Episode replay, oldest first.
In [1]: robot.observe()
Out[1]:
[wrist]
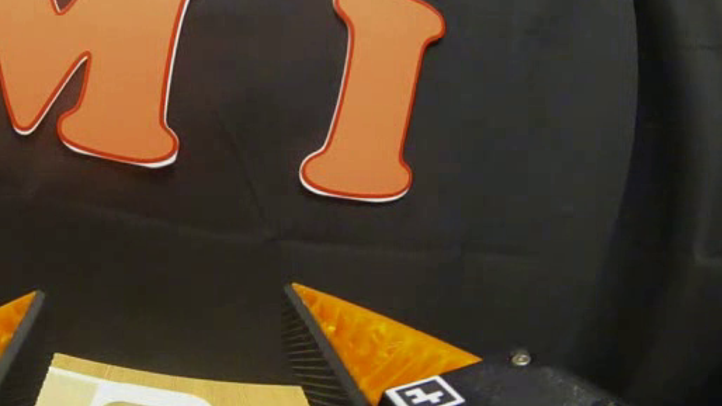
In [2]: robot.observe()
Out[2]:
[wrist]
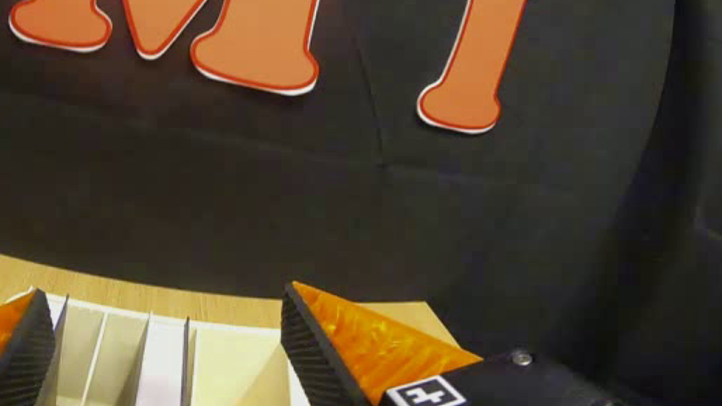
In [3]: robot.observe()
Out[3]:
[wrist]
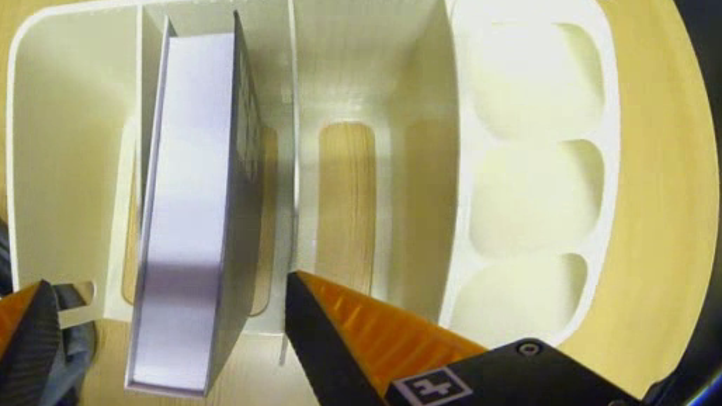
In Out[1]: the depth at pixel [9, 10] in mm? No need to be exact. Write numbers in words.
Three hundred sixty-three millimetres
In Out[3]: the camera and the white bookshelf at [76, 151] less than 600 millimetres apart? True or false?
True
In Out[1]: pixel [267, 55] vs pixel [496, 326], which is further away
Pixel [496, 326]
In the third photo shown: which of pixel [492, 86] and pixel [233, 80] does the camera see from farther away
Pixel [492, 86]
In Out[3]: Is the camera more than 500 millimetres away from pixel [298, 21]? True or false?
False
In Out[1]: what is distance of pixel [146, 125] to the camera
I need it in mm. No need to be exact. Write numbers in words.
Four hundred sixty-eight millimetres
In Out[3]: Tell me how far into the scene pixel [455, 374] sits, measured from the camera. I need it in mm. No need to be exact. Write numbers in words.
Ninety-four millimetres
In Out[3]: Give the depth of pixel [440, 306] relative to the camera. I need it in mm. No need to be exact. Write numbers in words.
Two hundred twenty-nine millimetres
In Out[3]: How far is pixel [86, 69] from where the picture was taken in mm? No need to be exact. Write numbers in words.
Two hundred fifty-one millimetres
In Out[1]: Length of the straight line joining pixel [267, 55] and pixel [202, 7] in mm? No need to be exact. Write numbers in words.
One hundred millimetres
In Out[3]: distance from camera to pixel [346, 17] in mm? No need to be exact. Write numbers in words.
Two hundred thirty-three millimetres
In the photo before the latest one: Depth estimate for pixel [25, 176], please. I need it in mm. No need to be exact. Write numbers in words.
Four hundred sixty-three millimetres
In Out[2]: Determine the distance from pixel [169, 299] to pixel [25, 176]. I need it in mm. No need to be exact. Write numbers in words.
Two hundred ninety-seven millimetres
